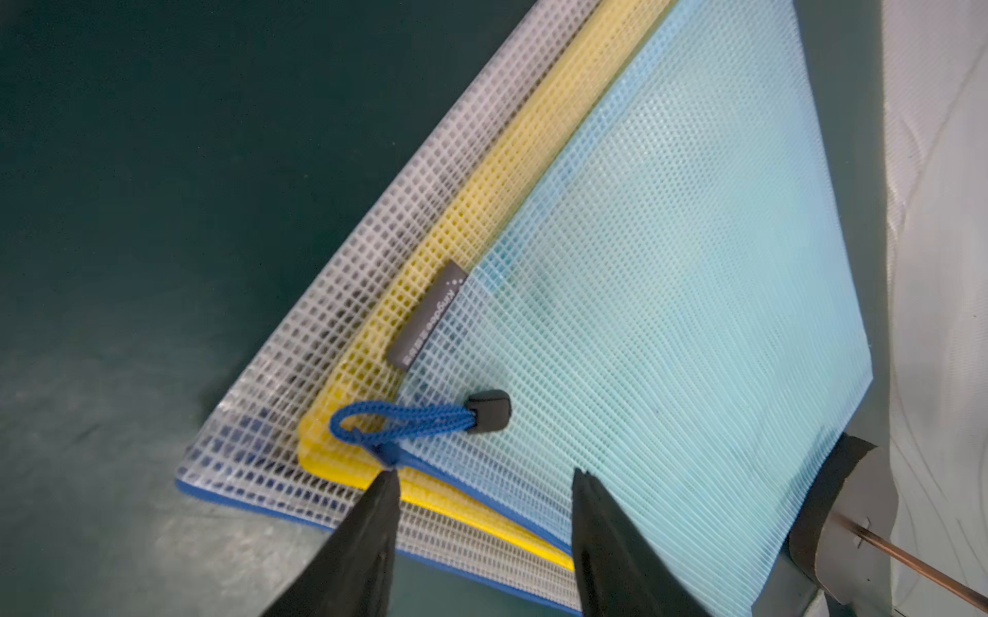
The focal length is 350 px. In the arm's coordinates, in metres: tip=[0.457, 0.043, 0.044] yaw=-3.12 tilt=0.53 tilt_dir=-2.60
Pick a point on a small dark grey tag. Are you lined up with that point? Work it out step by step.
Small dark grey tag: at (409, 341)
Where the gripper would land: (460, 451)
Gap right in the picture ≈ -0.014 m
Gap up in the picture ≈ 0.037 m
Picture right, in the arm's axes = (cos(yaw), sin(yaw)) = (cos(-3.12), sin(-3.12)) = (-1.000, -0.022)
Picture up, in the arm's axes = (-sin(yaw), cos(yaw)) = (0.022, -1.000)
Move = gap right · picture right + gap up · picture up = -0.014 · (-1.000, -0.022) + 0.037 · (0.022, -1.000) = (0.015, -0.037) m
Target = tip + move = (0.457, 0.043) + (0.015, -0.037) = (0.472, 0.006) m
Distance to move = √(0.015² + (-0.037)²) = 0.040 m
Lined up (within 0.02 m)? 0.040 ≥ 0.02, so no
